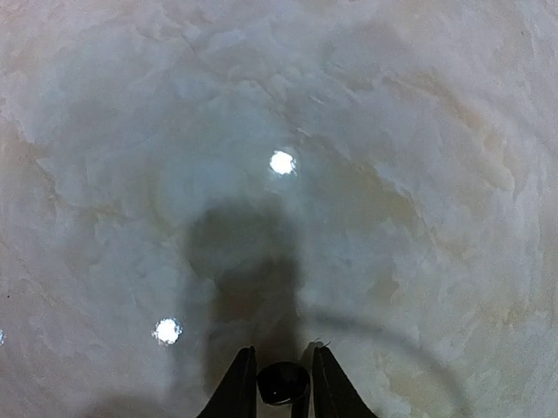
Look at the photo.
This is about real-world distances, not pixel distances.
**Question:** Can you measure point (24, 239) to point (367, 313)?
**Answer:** Roughly 13.8 cm

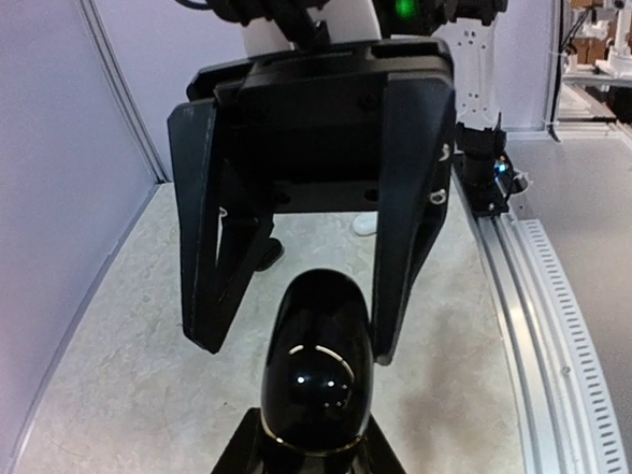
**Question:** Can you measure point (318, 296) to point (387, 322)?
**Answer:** Roughly 1.8 cm

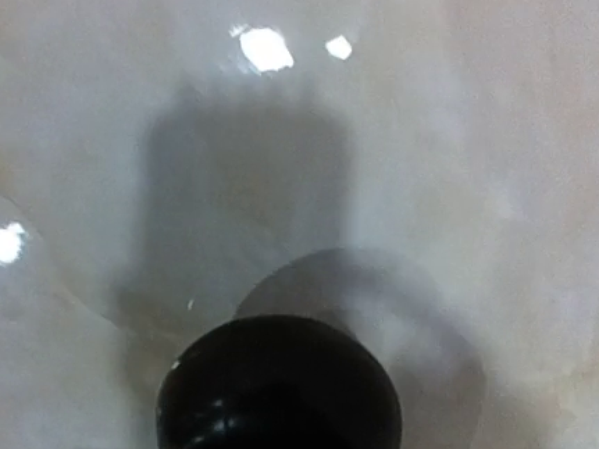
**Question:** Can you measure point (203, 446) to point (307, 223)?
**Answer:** Roughly 4.4 cm

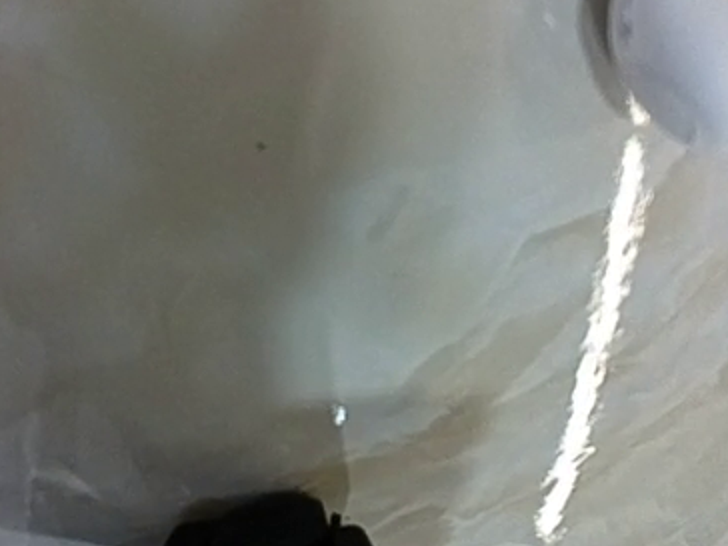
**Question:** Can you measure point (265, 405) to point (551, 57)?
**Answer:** Roughly 4.9 cm

